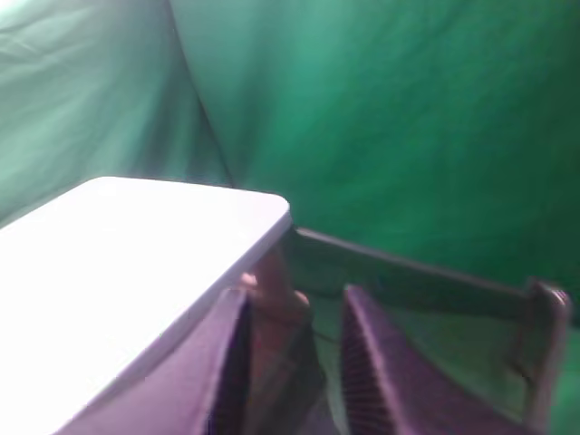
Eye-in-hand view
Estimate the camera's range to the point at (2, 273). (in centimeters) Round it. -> 33
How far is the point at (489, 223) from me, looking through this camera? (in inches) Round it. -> 19
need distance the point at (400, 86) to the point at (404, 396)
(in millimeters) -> 417
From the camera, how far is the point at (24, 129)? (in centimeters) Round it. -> 44
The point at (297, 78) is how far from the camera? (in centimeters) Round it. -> 51
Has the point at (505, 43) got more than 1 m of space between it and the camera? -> no
